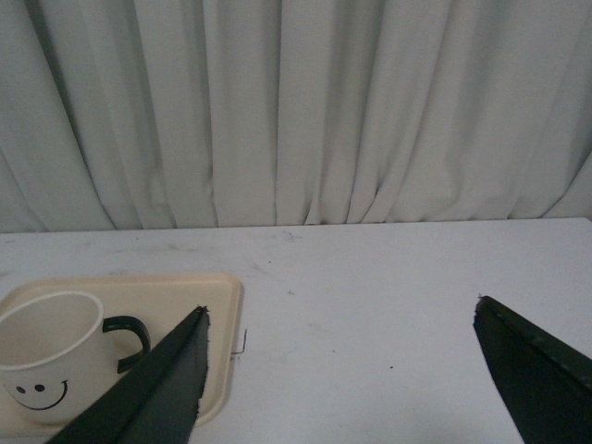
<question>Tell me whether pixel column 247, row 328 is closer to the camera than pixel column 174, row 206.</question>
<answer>yes</answer>
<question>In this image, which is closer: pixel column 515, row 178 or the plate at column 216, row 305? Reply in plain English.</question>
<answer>It looks like the plate at column 216, row 305 is nearer.</answer>
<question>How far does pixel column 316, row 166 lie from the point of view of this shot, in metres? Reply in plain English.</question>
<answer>Maybe 0.564 m.</answer>
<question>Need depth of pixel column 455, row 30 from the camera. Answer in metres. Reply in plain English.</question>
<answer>That's 0.466 m.</answer>
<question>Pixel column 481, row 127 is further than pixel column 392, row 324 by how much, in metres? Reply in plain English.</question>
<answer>It's 0.089 m deeper.</answer>
